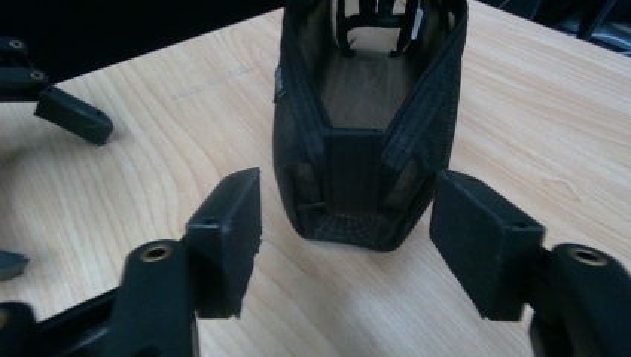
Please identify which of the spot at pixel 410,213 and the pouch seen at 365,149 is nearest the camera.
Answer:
pouch seen at 365,149
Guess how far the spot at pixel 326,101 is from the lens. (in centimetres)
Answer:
24.4
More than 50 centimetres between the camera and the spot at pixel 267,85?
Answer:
No
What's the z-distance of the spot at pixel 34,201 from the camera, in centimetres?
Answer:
18.9
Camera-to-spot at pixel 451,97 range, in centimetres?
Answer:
13.7
